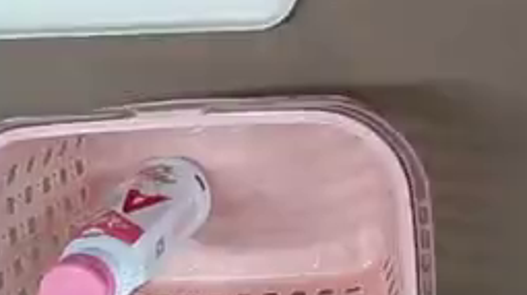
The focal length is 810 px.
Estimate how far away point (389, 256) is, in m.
0.639
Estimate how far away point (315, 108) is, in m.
0.468
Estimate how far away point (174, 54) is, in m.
0.637
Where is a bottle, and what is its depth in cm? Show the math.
Location: (156, 211)
Opposite edges: (96, 215), (156, 271)
Apparent size = sqrt((156 - 96)**2 + (271 - 215)**2) = 82 px
Real size ~ 5.3 cm
Distance = focal length * real size / apparent size = 810 * 5.3 / 82 = 52.4 cm
